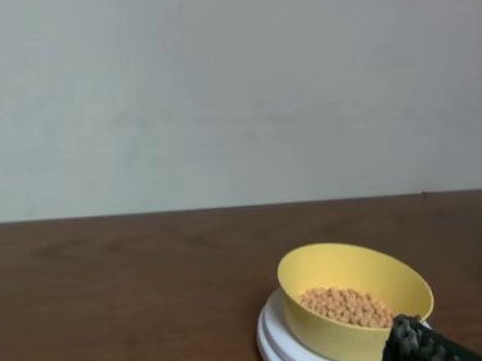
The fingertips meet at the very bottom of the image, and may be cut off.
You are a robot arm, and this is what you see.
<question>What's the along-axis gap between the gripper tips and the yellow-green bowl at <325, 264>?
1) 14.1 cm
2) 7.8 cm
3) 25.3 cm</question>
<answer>3)</answer>
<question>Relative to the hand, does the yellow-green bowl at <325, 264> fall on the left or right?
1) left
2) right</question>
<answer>2)</answer>
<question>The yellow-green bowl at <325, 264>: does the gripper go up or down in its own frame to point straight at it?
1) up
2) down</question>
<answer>2)</answer>
